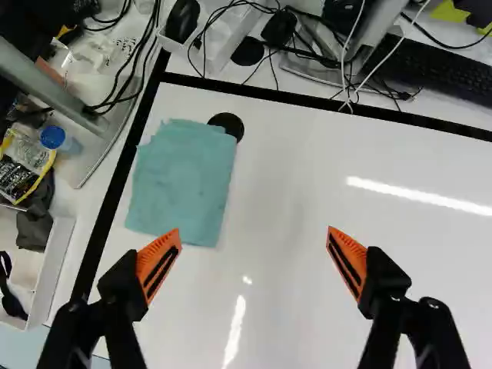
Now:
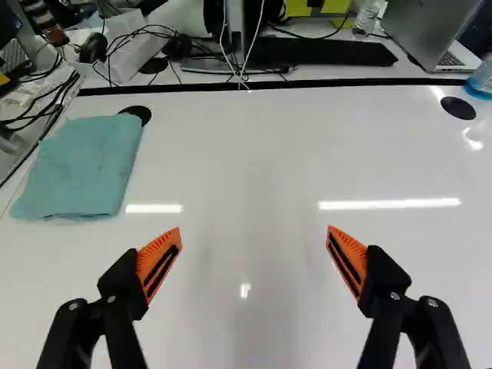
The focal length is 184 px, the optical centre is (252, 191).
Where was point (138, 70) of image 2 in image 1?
[231, 57]
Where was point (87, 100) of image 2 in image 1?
[173, 90]
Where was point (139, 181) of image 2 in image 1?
[233, 215]
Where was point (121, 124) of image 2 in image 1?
[217, 144]
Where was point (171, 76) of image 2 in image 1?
[268, 75]
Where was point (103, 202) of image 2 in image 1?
[206, 236]
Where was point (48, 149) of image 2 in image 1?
[147, 158]
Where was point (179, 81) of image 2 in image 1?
[276, 86]
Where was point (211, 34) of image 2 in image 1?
[324, 18]
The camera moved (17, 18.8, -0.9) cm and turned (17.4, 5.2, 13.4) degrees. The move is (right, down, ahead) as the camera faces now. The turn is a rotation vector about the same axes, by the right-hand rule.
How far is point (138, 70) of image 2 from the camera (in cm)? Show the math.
Match in image 1: (231, 57)
Lens distortion: small
Without the rotation = (231, 57) rotated by (-17.4, -5.2, -13.4) degrees = (197, 136)
Disparity in y = 136 - 70 = 66 px
Pixels from centre = 136 - 191 = -55 px
Depth = (focal length * move down - pixels from centre * move ahead) / disparity = (184 * 18.8 - (-55) * (-0.9)) / 66 = (3459.2 - 49.5) / 66 = 3409.7 / 66 = 51.7 cm
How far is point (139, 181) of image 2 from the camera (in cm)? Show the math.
Match in image 1: (233, 215)
Lens distortion: small
Without the rotation = (233, 215) rotated by (-17.4, -5.2, -13.4) degrees = (227, 283)
Disparity in y = 283 - 181 = 102 px
Pixels from centre = 283 - 191 = 92 px
Depth = (focal length * move down - pixels from centre * move ahead) / disparity = (184 * 18.8 - 92 * (-0.9)) / 102 = (3459.2 - (-82.8)) / 102 = 3542 / 102 = 34.7 cm
